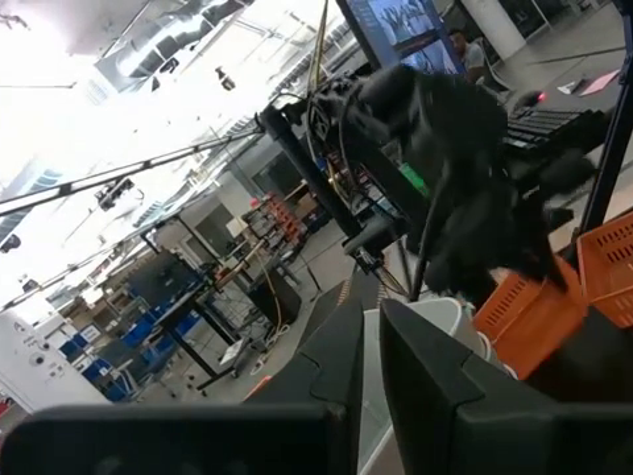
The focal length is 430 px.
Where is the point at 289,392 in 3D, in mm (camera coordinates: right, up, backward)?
(-4, -22, -61)

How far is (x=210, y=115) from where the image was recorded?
485.2 cm

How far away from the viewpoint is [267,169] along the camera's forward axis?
5.265m

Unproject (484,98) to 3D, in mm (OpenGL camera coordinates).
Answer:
(135, 112, -338)

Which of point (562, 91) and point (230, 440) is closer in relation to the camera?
point (230, 440)

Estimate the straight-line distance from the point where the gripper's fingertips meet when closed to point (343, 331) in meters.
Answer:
0.027

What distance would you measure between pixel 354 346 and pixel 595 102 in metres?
1.034

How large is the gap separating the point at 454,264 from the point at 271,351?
3.910m

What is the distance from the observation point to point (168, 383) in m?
4.799

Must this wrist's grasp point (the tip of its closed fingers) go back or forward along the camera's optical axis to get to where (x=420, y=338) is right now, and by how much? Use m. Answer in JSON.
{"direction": "back", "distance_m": 0.030}

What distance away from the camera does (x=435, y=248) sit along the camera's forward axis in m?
0.402

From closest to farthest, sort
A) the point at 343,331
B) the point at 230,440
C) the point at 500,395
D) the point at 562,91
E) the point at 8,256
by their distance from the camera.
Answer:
the point at 230,440 < the point at 500,395 < the point at 343,331 < the point at 562,91 < the point at 8,256

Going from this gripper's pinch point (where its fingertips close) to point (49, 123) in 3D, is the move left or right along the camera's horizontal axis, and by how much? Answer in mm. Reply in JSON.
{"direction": "left", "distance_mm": 2351}

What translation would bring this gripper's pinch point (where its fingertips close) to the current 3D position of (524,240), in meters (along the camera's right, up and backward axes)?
(0.177, 0.017, -0.276)

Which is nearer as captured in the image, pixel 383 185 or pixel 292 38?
pixel 383 185

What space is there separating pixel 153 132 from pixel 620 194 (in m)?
4.689

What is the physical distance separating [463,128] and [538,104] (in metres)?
0.993

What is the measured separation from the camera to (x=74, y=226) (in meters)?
4.805

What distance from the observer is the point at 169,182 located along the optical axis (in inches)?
198.61

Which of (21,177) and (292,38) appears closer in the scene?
(21,177)

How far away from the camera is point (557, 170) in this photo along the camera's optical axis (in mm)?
356

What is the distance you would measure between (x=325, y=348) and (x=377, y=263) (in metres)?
1.108

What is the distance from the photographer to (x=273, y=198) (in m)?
5.272

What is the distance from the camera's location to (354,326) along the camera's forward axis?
0.282 ft

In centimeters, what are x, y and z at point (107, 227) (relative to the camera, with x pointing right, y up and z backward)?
(-235.6, 11.1, -489.8)

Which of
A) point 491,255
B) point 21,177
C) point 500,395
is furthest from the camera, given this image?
point 21,177

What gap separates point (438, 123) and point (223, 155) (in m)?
5.076
